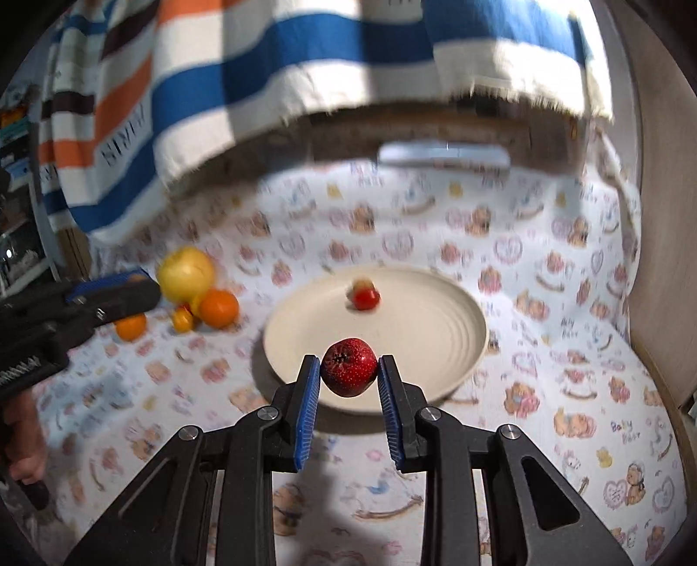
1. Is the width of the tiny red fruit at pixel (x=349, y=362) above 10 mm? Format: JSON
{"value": true}
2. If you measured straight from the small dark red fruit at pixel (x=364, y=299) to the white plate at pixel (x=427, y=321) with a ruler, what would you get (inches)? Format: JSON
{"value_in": 2.6}
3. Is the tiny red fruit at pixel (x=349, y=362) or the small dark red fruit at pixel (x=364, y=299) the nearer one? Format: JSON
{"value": "tiny red fruit"}
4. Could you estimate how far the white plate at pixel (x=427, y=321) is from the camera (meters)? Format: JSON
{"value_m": 0.246}
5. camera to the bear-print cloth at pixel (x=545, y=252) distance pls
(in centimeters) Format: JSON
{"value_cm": 24.1}
